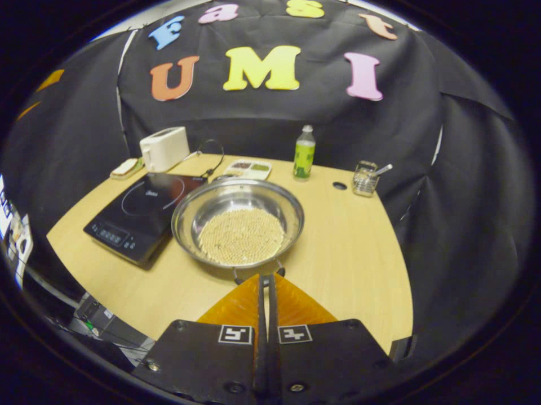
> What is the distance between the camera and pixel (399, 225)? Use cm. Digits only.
92.4
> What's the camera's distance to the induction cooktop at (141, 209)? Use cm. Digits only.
36.7
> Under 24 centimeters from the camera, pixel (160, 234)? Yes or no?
no
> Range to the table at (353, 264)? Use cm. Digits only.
33.4
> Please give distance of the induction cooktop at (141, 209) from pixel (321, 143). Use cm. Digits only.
77.1
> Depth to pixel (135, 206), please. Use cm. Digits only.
37.4
